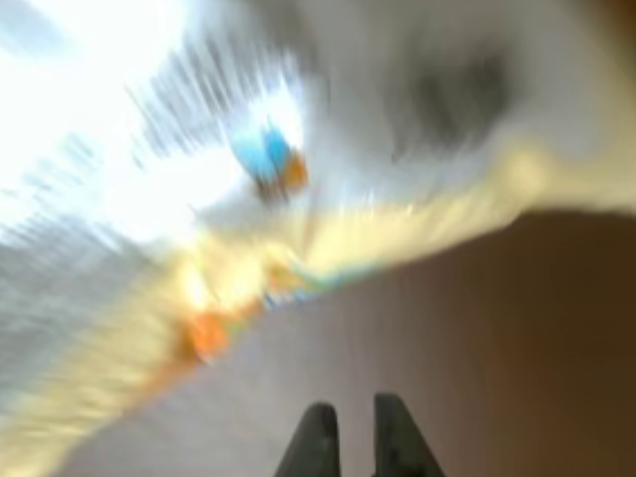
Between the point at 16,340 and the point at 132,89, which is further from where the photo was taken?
the point at 16,340

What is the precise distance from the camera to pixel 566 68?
0.185m

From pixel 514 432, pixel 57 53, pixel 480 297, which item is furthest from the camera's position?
pixel 514 432

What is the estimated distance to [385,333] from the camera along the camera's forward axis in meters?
0.214

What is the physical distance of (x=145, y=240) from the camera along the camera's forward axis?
0.629 feet

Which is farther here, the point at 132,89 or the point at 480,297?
the point at 480,297

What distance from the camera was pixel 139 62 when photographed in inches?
6.73

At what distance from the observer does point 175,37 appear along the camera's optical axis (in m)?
0.170

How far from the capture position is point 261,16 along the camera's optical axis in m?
0.170

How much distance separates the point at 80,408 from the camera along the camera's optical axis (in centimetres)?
21.3

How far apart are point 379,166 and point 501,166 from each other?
0.033 m

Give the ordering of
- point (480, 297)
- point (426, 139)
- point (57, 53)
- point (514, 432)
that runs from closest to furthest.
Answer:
point (57, 53), point (426, 139), point (480, 297), point (514, 432)

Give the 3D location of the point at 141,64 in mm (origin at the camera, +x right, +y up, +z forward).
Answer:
(-41, 41, 171)

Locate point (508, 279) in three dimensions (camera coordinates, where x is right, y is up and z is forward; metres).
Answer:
(0.055, -0.011, 0.211)

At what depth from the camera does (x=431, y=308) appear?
212 mm

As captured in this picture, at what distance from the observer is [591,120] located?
0.630 feet

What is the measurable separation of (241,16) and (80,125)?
0.047 meters

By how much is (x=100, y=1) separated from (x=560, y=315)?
15.4 cm

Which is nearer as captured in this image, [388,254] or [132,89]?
[132,89]

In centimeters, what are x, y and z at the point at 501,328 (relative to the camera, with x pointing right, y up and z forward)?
(5.4, -2.7, 21.8)

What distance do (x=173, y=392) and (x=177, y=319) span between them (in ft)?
0.080

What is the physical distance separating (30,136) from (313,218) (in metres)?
0.073
